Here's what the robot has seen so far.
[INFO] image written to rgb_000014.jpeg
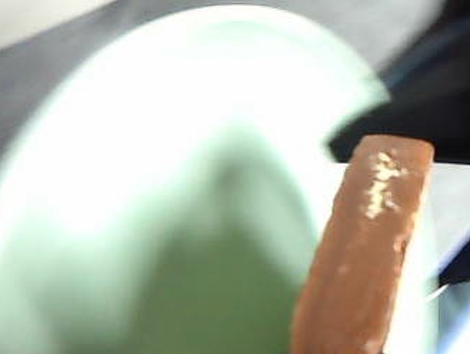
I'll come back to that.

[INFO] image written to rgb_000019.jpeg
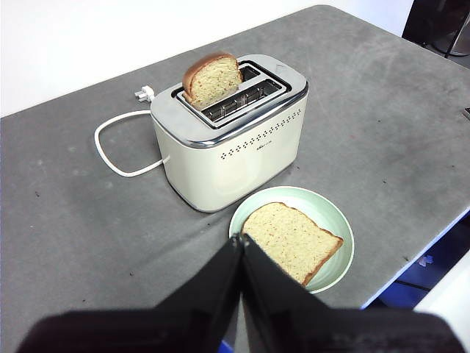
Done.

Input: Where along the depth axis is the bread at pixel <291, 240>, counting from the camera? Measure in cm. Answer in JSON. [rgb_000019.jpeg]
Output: {"value_cm": 53.8}
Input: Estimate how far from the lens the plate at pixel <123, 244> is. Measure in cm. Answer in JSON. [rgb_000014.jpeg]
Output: {"value_cm": 23.3}
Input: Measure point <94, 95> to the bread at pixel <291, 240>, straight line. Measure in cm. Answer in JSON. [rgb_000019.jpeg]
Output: {"value_cm": 61.3}
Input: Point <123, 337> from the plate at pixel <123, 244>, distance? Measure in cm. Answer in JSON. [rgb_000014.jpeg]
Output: {"value_cm": 3.3}
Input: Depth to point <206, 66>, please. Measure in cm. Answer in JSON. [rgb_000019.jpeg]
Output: {"value_cm": 50.1}
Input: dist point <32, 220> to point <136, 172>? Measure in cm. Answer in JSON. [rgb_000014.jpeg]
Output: {"value_cm": 3.7}
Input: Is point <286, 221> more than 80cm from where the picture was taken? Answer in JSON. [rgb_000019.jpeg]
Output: {"value": false}
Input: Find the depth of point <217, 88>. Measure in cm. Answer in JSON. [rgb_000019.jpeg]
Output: {"value_cm": 53.4}
